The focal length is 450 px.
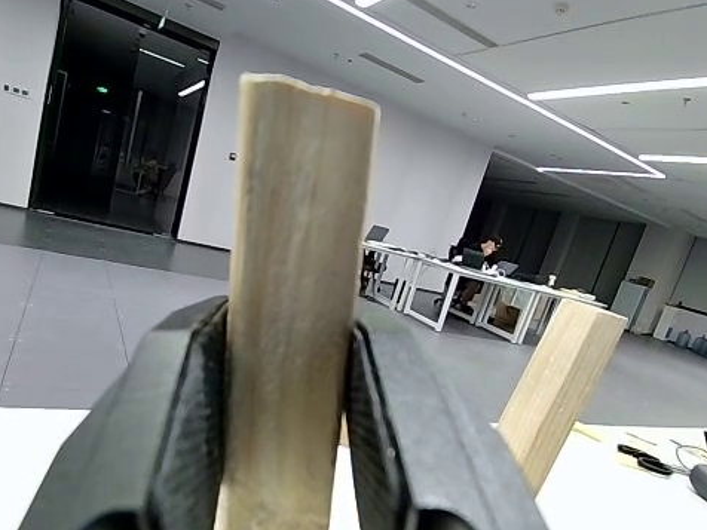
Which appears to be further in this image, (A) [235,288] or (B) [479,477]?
(A) [235,288]

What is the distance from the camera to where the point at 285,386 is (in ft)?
0.258

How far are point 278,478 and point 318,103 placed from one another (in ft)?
0.223

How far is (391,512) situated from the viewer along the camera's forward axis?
5.8cm

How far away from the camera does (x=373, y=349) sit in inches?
2.89

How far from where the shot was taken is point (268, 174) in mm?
76

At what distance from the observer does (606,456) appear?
730 millimetres

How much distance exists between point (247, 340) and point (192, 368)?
0.012 meters

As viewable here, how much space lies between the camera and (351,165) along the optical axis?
79mm

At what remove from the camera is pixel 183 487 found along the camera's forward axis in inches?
2.29

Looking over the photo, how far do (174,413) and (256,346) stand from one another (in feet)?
0.069

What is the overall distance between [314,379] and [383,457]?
23 mm

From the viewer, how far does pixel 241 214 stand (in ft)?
0.252

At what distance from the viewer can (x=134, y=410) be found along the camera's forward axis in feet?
0.192

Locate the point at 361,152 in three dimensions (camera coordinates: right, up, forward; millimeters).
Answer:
(1, 20, 80)

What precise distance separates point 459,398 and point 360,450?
0.063 feet

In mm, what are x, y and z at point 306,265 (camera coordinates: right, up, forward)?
(-8, 0, 78)

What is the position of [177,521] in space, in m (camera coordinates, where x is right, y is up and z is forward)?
(-0.024, -0.035, 0.057)

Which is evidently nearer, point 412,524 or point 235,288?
point 412,524
